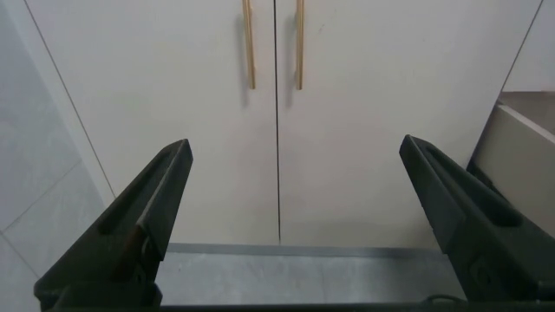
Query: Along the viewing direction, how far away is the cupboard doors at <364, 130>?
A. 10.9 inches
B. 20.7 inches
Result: B. 20.7 inches
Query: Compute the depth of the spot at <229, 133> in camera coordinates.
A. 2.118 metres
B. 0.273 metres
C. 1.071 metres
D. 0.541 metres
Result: D. 0.541 metres
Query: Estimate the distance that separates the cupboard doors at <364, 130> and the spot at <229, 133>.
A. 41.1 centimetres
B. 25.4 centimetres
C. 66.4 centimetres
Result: B. 25.4 centimetres
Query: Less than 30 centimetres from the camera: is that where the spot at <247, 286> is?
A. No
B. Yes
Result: A. No
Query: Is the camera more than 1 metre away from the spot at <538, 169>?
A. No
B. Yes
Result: A. No
